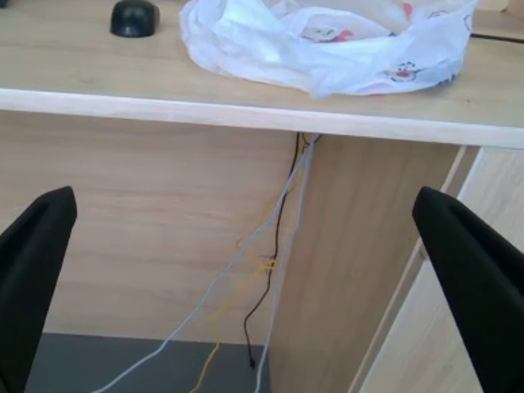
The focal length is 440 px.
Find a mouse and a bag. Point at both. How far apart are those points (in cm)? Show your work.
Mouse: pixel (137, 12), depth: about 49.6 cm
Bag: pixel (326, 30), depth: about 49.3 cm
Offset in the image plane: about 21.4 cm
Depth offset = 49.6 - 49.3 = 0.3 cm
Straight-line distance = sqrt(offset in the image plane^2 + depth offset^2) = sqrt(21.4^2 + 0.3^2) = 21.4 cm
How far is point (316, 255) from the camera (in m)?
0.827
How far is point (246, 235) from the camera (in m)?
1.038
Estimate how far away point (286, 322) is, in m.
1.036
